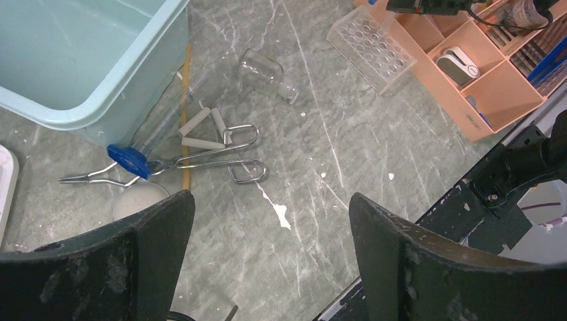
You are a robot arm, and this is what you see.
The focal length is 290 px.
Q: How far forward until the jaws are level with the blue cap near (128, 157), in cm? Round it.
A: 11 cm.
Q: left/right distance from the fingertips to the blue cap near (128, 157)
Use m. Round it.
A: Left: 0.16 m.
